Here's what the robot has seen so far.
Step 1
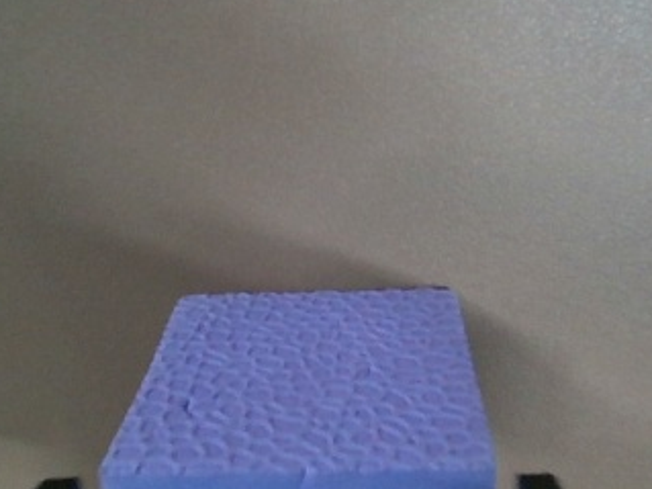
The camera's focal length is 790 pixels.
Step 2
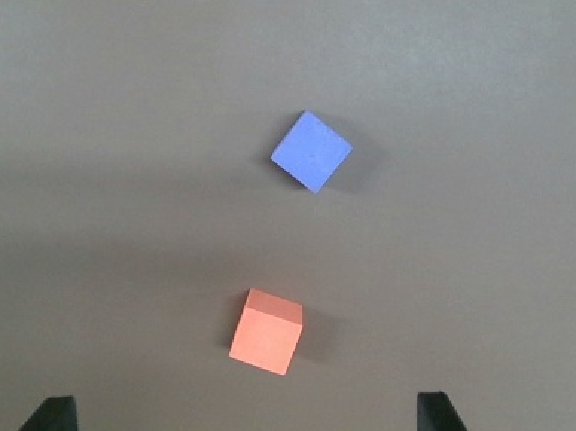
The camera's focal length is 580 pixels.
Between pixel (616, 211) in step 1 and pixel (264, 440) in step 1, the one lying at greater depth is pixel (616, 211) in step 1.
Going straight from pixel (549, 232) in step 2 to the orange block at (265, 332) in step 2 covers 327 mm.
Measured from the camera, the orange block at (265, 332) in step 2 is 607 mm away.
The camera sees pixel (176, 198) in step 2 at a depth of 636 mm.
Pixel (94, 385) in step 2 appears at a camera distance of 688 mm.
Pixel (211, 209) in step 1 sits 160 mm from the camera.
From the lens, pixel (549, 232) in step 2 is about 628 mm away.
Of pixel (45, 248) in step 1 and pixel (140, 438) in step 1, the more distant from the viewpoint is pixel (45, 248) in step 1.
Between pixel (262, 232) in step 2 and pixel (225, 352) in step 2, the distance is 151 mm.
